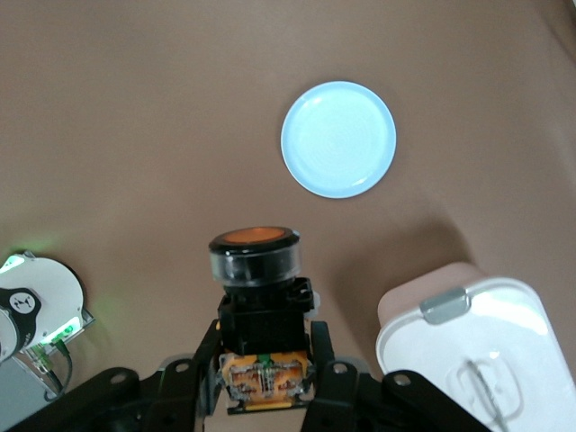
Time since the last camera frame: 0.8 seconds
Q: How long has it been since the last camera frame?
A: 0.8 seconds
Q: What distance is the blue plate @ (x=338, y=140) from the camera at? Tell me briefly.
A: Around 582 mm.
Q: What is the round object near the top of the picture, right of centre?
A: A light blue plate
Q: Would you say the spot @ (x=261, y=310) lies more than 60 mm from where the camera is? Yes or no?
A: Yes
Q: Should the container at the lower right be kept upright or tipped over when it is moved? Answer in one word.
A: Upright
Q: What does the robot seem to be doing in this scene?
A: It seems to be positioned over a tabletop, perhaps about to handle the items there.
